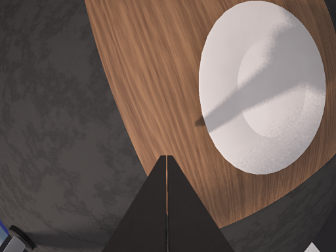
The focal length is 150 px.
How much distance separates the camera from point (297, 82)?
0.145 meters

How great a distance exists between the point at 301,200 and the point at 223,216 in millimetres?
205

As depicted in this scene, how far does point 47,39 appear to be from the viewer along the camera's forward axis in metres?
0.118

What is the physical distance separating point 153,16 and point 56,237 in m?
0.408

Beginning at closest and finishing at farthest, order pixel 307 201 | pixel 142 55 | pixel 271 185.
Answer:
pixel 142 55, pixel 271 185, pixel 307 201

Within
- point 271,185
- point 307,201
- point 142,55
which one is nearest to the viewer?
point 142,55

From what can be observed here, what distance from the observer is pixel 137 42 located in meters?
0.130

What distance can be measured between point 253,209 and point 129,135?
21.9cm

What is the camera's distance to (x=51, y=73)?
0.425 feet

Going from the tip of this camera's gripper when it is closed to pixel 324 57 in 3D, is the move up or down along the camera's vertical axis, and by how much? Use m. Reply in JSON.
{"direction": "up", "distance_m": 0.139}

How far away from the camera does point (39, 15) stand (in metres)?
0.107

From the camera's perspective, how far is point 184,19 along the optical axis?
0.127 m

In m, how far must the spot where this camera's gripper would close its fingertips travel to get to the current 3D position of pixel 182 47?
0.103

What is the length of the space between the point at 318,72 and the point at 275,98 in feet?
0.320

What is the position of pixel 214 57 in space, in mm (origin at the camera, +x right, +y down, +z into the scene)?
(42, -62, 125)

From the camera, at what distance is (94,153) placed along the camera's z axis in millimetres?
156

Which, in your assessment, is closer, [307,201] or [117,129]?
[117,129]

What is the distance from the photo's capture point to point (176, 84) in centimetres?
14.3

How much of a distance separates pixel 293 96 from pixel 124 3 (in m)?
0.224

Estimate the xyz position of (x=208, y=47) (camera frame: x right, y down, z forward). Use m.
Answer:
(0.036, -0.069, 0.121)

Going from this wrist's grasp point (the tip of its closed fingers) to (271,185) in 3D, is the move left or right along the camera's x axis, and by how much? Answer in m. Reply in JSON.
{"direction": "right", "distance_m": 0.159}

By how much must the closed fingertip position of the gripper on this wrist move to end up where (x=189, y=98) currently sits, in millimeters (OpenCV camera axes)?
(22, -52, 23)

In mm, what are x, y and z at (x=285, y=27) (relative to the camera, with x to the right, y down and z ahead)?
(141, -118, 120)

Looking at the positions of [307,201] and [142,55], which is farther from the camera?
[307,201]

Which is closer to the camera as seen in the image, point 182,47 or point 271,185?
point 182,47

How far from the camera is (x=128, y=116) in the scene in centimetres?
14.8

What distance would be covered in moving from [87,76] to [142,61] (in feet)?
0.191
